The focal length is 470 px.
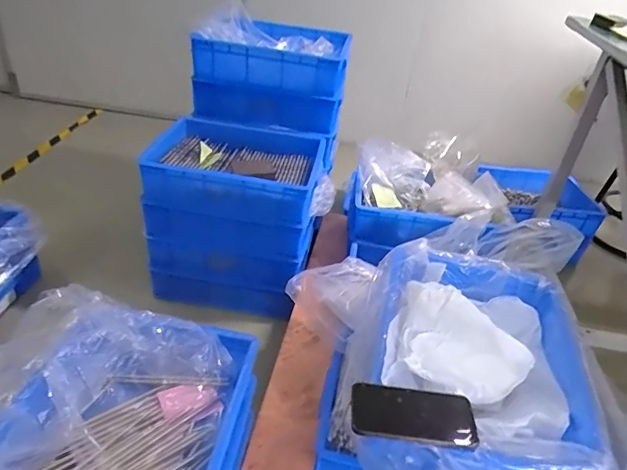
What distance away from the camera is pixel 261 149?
1.223 meters

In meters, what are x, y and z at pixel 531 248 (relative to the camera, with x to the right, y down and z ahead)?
(0.513, 0.033, 1.097)

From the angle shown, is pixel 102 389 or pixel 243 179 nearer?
pixel 102 389

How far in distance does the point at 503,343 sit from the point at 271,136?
2.599 ft

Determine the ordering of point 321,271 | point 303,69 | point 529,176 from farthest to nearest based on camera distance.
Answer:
point 529,176 > point 303,69 > point 321,271

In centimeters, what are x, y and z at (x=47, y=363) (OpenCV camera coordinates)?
(-39.1, 19.0, 68.5)

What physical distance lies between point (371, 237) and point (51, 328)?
0.752 metres

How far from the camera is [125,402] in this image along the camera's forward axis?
0.744 m

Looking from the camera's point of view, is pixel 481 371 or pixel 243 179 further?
pixel 243 179

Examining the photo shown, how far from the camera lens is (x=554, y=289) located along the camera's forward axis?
0.862 m

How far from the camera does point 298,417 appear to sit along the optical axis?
89.6 cm

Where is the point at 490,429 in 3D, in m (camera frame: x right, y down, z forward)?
(0.241, 0.265, 0.634)

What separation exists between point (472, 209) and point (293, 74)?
1.813 feet

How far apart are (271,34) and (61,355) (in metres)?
0.972

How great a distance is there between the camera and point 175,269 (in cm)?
123.1

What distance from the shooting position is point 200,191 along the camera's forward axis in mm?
1061

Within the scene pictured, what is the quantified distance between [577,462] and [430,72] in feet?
5.510

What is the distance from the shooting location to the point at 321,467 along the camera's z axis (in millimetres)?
772

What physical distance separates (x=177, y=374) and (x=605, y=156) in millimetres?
1773

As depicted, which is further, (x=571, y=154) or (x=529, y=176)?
(x=529, y=176)

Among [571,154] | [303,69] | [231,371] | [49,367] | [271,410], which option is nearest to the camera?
[49,367]

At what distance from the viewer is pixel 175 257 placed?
1.204m

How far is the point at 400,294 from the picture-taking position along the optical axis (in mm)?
798
